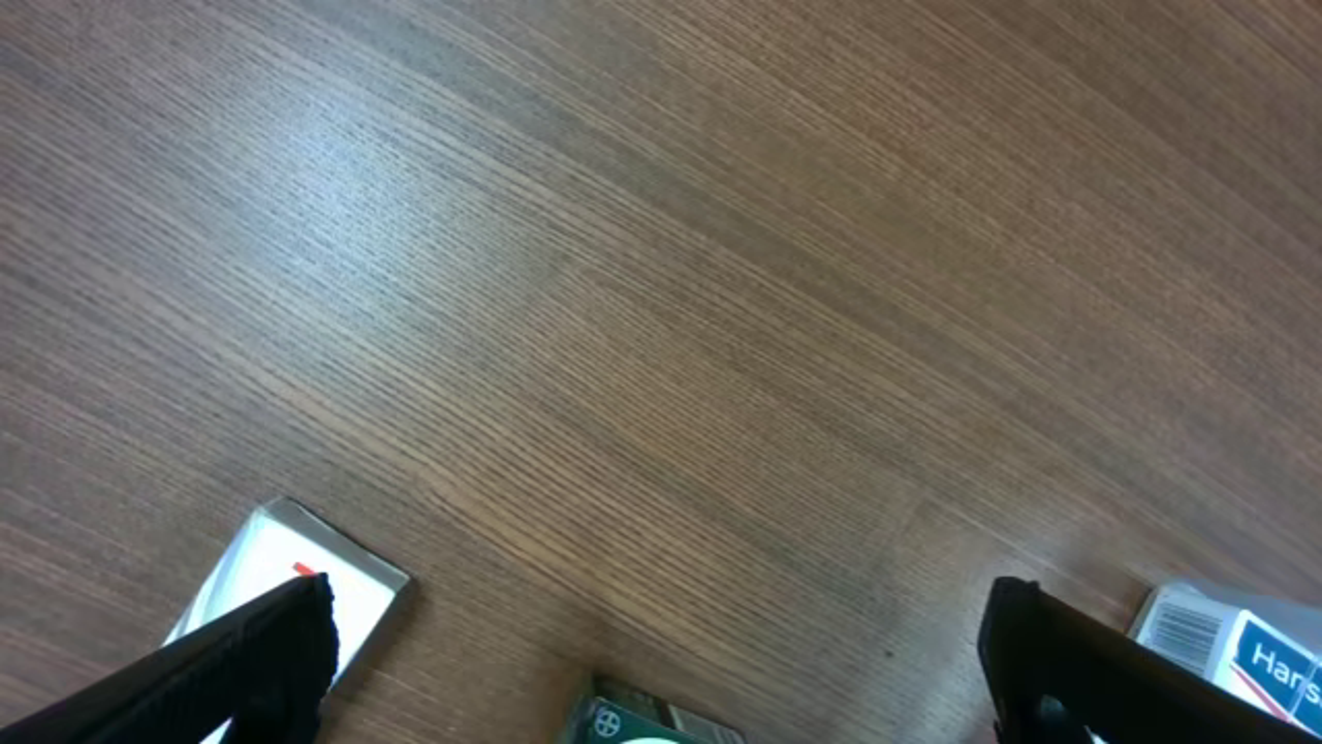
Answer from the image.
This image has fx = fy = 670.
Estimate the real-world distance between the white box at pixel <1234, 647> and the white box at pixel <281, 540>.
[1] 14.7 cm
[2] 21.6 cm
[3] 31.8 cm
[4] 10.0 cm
3

